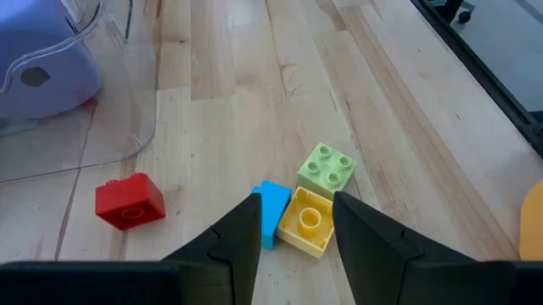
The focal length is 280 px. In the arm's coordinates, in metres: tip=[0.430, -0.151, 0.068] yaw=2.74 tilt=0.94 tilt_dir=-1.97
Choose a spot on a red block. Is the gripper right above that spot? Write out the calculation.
Red block: at (129, 197)
Where the gripper would land: (290, 255)
Gap right in the image ~ -0.099 m
Gap up in the image ~ 0.026 m
Image right, in the arm's axes = (cos(yaw), sin(yaw)) = (cos(2.74), sin(2.74)) = (-0.920, 0.391)
Image up, in the arm's axes = (-sin(yaw), cos(yaw)) = (-0.391, -0.920)
Move = gap right * image right + gap up * image up = -0.099 * (-0.920, 0.391) + 0.026 * (-0.391, -0.920) = (0.081, -0.063) m
Target = tip + move = (0.430, -0.151) + (0.081, -0.063) = (0.511, -0.214) m
Distance to move = sqrt(0.081**2 + (-0.063)**2) = 0.103 m
Lined up (within 0.02 m)? 0.103 >= 0.02, so no
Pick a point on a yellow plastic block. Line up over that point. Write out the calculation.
Yellow plastic block: at (306, 224)
Where the gripper would land: (290, 255)
Gap right in the image ~ 0.010 m
Gap up in the image ~ 0.015 m
Image right, in the arm's axes = (cos(yaw), sin(yaw)) = (cos(2.74), sin(2.74)) = (-0.920, 0.391)
Image up, in the arm's axes = (-sin(yaw), cos(yaw)) = (-0.391, -0.920)
Move = gap right * image right + gap up * image up = 0.010 * (-0.920, 0.391) + 0.015 * (-0.391, -0.920) = (-0.015, -0.010) m
Target = tip + move = (0.430, -0.151) + (-0.015, -0.010) = (0.415, -0.161) m
Distance to move = sqrt((-0.015)**2 + (-0.010)**2) = 0.018 m
Lined up to begin with (within 0.02 m)? 0.018 < 0.02, so yes
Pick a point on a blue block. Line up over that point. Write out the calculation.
Blue block: at (274, 193)
Where the gripper would land: (290, 255)
Gap right in the image ~ -0.010 m
Gap up in the image ~ 0.029 m
Image right, in the arm's axes = (cos(yaw), sin(yaw)) = (cos(2.74), sin(2.74)) = (-0.920, 0.391)
Image up, in the arm's axes = (-sin(yaw), cos(yaw)) = (-0.391, -0.920)
Move = gap right * image right + gap up * image up = -0.010 * (-0.920, 0.391) + 0.029 * (-0.391, -0.920) = (-0.002, -0.031) m
Target = tip + move = (0.430, -0.151) + (-0.002, -0.031) = (0.428, -0.182) m
Distance to move = sqrt((-0.002)**2 + (-0.031)**2) = 0.031 m
Lined up to begin with (within 0.02 m)? 0.031 >= 0.02, so no
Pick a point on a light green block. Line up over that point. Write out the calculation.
Light green block: at (325, 173)
Where the gripper would land: (290, 255)
Gap right in the image ~ 0.025 m
Gap up in the image ~ 0.050 m
Image right, in the arm's axes = (cos(yaw), sin(yaw)) = (cos(2.74), sin(2.74)) = (-0.920, 0.391)
Image up, in the arm's axes = (-sin(yaw), cos(yaw)) = (-0.391, -0.920)
Move = gap right * image right + gap up * image up = 0.025 * (-0.920, 0.391) + 0.050 * (-0.391, -0.920) = (-0.043, -0.036) m
Target = tip + move = (0.430, -0.151) + (-0.043, -0.036) = (0.387, -0.187) m
Distance to move = sqrt((-0.043)**2 + (-0.036)**2) = 0.056 m
Lined up to begin with (within 0.02 m)? 0.056 >= 0.02, so no
